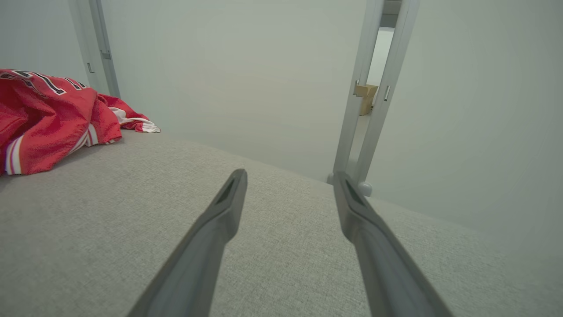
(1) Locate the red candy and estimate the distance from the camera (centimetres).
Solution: I don't see a red candy.
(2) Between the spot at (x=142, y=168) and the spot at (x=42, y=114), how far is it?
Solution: Around 19.1 cm
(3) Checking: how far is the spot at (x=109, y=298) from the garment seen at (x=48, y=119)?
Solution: Around 33.0 cm
